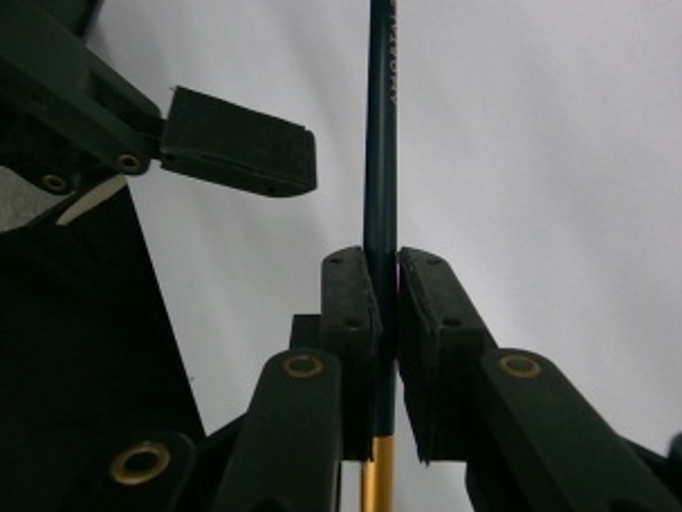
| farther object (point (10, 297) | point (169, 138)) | point (10, 297) |
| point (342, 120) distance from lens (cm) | 22.2 |
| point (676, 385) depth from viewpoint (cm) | 18.0 |
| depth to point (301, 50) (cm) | 23.1 |
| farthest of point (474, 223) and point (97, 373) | point (97, 373) |
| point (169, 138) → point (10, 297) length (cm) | 22.1 |
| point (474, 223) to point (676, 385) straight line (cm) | 9.5 |
